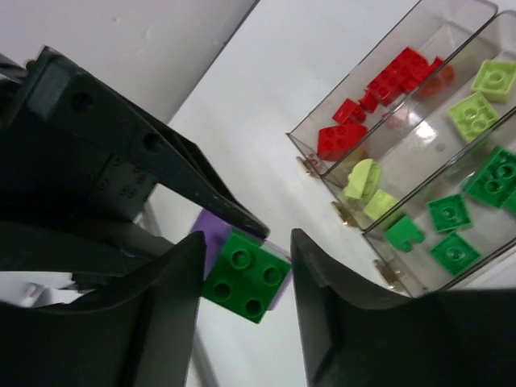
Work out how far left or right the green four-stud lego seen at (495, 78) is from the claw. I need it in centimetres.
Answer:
23.7 centimetres right
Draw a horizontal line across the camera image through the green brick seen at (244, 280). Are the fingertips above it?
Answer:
yes
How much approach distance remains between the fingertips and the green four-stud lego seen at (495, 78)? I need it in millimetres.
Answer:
204 millimetres
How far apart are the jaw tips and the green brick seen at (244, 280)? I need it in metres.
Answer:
0.020 metres
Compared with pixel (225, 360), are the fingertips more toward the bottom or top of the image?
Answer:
top
